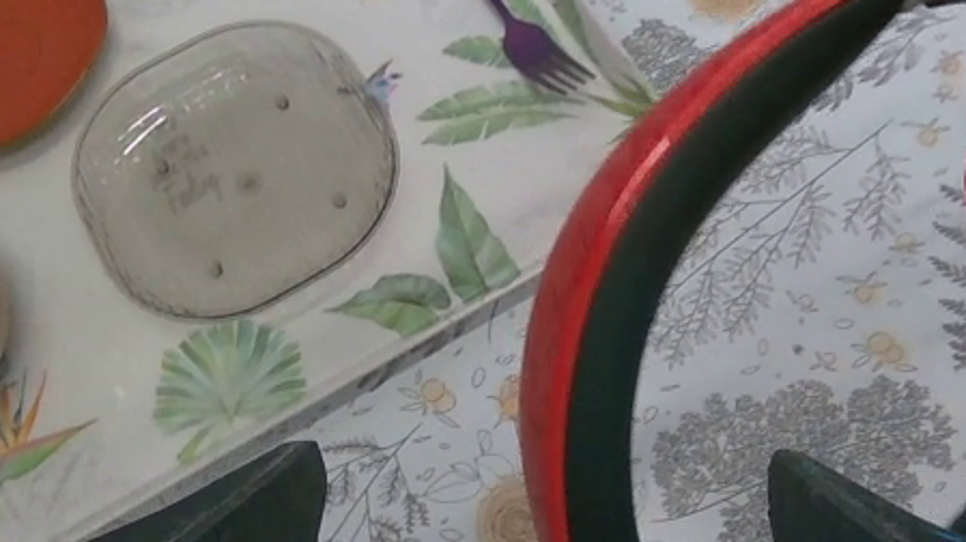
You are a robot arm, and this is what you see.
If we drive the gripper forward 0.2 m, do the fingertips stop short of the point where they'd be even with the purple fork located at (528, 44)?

yes

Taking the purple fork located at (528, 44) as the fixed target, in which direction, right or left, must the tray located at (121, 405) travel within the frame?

right

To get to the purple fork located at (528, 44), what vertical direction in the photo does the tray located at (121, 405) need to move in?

up

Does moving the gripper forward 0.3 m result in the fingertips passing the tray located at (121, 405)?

yes

